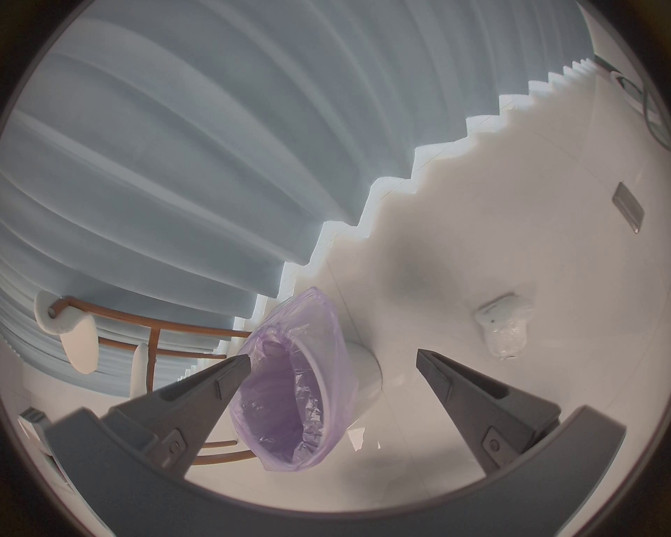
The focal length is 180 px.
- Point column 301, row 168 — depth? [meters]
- 0.331 m.
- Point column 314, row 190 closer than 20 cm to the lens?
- No.
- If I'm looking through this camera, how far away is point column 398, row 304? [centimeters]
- 40.9 cm.
